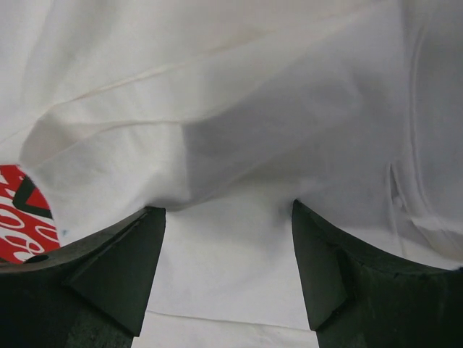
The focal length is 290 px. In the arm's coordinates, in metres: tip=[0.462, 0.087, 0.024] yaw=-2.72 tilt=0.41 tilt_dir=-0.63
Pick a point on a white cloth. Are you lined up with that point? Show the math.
White cloth: pixel (218, 112)
Going straight down, the gripper lands at: (231, 198)
Gap right in the image ~ -0.005 m
Gap up in the image ~ 0.048 m
Image right, in the arm's axes = (cos(yaw), sin(yaw)) = (cos(-2.72), sin(-2.72)) = (-0.912, -0.409)
Image up, in the arm's axes = (-sin(yaw), cos(yaw)) = (0.409, -0.912)
Move = gap right * image right + gap up * image up = -0.005 * (-0.912, -0.409) + 0.048 * (0.409, -0.912) = (0.024, -0.042) m
Target = tip + move = (0.462, 0.087) + (0.024, -0.042) = (0.486, 0.045) m
Distance to move = sqrt(0.024**2 + (-0.042)**2) = 0.048 m
Lined up (within 0.02 m)? 0.048 >= 0.02, so no
